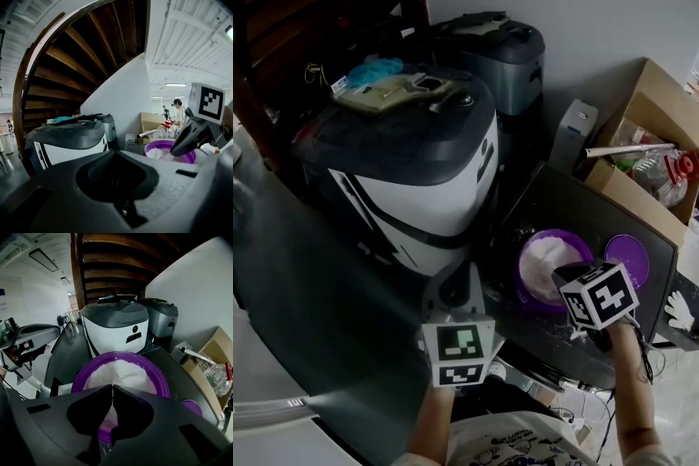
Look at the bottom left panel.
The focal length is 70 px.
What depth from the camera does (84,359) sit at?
146.6 cm

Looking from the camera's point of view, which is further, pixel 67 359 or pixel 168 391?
pixel 67 359

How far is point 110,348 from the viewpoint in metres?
0.479

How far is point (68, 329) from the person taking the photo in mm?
2791

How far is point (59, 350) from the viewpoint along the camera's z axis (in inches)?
68.88

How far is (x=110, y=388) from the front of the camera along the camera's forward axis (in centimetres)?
9.8

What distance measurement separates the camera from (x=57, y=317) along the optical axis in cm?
223.2

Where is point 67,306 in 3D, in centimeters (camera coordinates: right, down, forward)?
(-259.4, -229.9, 295.1)

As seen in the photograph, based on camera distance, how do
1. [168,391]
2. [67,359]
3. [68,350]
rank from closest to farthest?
[168,391] → [67,359] → [68,350]

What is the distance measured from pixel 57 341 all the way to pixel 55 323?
79.6 centimetres

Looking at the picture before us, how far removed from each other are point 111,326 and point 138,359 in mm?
287

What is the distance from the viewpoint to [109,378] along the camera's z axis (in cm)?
14.7

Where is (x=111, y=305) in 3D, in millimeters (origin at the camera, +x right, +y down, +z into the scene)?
(-30, -286, 410)

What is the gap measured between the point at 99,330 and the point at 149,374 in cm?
35.9

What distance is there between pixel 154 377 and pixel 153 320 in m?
0.830

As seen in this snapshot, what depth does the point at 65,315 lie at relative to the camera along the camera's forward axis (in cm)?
294.0

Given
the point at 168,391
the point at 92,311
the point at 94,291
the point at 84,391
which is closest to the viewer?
the point at 84,391

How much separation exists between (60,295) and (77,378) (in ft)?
13.119

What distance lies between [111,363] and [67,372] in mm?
1492

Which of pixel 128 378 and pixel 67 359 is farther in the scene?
pixel 67 359

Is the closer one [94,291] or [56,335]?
[56,335]

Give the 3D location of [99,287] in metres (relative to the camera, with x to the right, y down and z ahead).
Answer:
(-0.294, -1.119, 1.007)

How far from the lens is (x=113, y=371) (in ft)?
0.520
